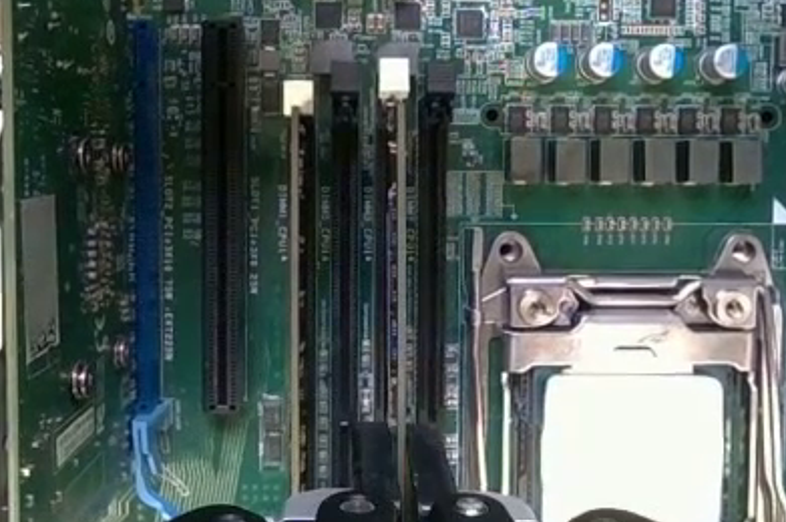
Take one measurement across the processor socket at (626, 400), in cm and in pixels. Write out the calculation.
Real size ≈ 7.3 cm
Endpoints: (477, 400), (782, 400)
Size in the image = 782 − 477 = 305 px
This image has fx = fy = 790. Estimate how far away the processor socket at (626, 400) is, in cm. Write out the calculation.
Depth = focal length × real size / size in the image = 790 × 7.3 / 305 = 18.9 cm
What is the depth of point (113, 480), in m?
0.165
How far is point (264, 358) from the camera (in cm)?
19.0
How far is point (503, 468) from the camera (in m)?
0.187
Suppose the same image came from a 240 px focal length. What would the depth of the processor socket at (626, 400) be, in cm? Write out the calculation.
Depth = focal length × real size / size in the image = 240 × 7.3 / 305 = 5.7 cm
